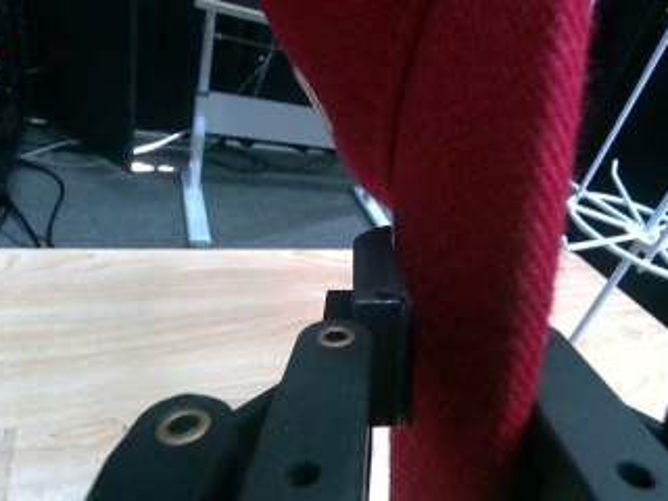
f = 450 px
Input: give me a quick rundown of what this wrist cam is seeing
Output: A black gripper is over a light wood-grain table with a piece of red cloth hanging between its jaws. Behind the table there's a grey floor with cables and a white metal frame leg. A white wire rack or stand is off to the right.
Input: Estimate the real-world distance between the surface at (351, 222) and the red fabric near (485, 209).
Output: ~174.9 cm
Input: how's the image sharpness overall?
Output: A bit soft and grainy
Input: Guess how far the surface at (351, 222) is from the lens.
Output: ~180.7 cm
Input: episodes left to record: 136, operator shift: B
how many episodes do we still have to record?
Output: There are 136 episodes left to record.
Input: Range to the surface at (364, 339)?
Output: ~7.3 cm
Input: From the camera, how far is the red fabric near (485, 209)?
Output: ~6.2 cm
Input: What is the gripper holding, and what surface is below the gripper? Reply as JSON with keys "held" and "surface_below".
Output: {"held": "red cloth", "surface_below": "light wood-grain tabletop"}
